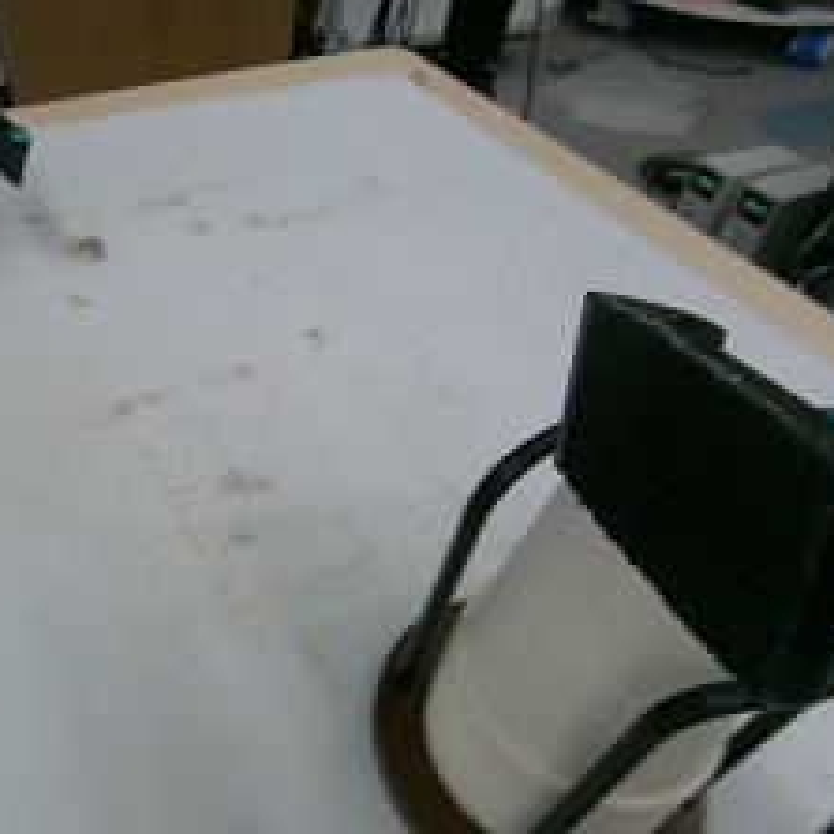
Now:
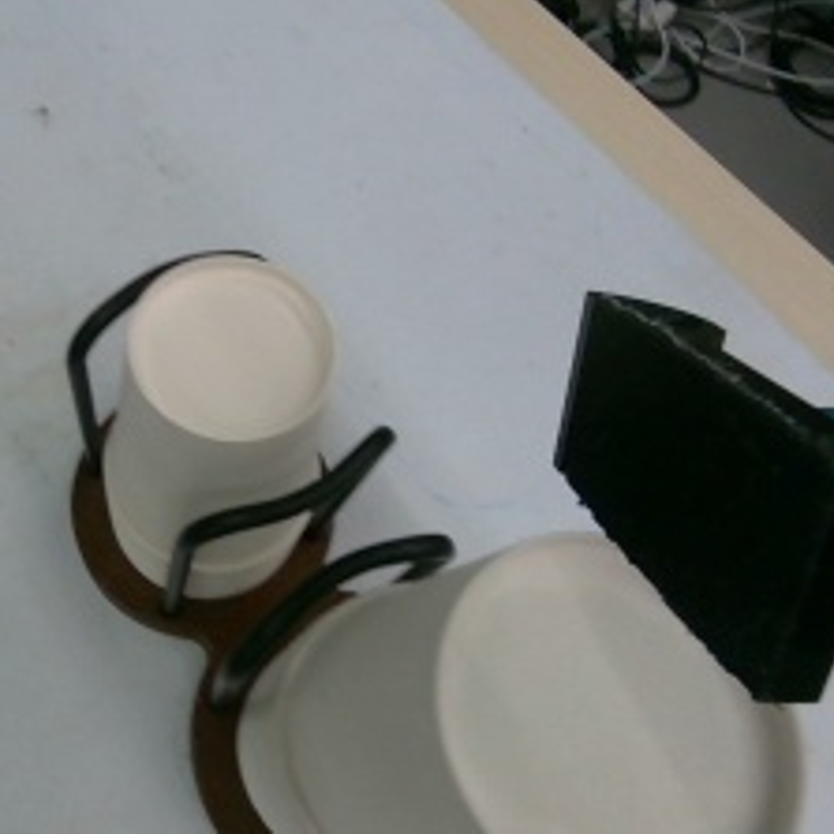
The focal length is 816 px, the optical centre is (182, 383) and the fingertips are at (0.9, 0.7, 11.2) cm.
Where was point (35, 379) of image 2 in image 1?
[320, 580]
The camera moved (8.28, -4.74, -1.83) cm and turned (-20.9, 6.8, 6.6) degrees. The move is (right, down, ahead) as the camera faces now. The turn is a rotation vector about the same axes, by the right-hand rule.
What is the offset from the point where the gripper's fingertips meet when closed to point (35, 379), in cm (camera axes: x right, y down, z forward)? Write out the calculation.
Match in image 1: (320, 580)
Lens distortion: small
Corrected for the turn = (320, 580) rotated by (20.9, -6.8, -6.6) degrees = (224, 267)
Disparity in x = 224 − 35 = 189 px
Pixels from centre = 224 − 182 = 42 px
Depth = (focal length × move right − pixels from centre × move ahead) / disparity = (816 × 8.28 − 42 × (-1.83)) / 189 = (6756.48 − (-76.86)) / 189 = 6833.34 / 189 = 36.2 cm
Right of the camera = (x − centre x) × depth / focal length = (35 − 182) × 36.2 / 816 = -6.5 cm
Down from the camera = (y − centre y) × depth / focal length = (379 − 383) × 36.2 / 816 = -0.2 cm
From the fingertips = (right, down, depth) − fingertips = (-6.5, -0.2, 36.2) − (0.9, 0.7, 11.2) = (-7.4, -0.9, 25.0) cm
Is that point where the fingertips would close? no
